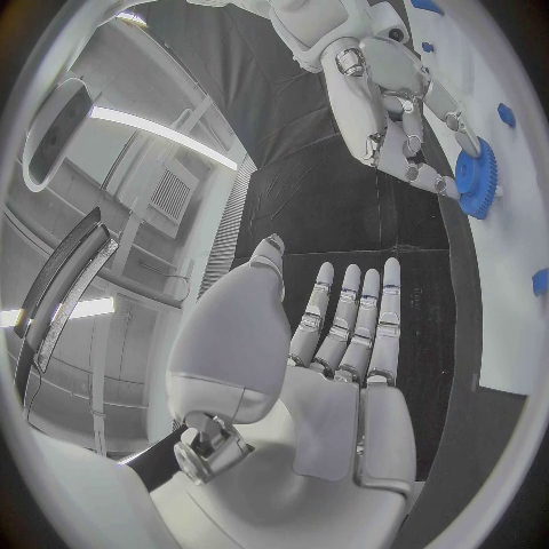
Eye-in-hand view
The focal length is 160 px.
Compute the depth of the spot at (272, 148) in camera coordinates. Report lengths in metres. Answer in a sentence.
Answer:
In camera coordinates, the spot at (272, 148) has a depth of 1.192 m.
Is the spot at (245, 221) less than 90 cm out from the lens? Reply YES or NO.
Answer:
NO
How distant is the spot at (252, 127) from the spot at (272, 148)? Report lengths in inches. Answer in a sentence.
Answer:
The Euclidean distance from the spot at (272, 148) to the spot at (252, 127) measures 9.1 in.
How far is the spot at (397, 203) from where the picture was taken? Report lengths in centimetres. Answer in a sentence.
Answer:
Relative to the camera, the spot at (397, 203) sits at a depth of 54.3 cm.
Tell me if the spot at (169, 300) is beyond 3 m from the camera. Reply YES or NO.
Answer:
NO
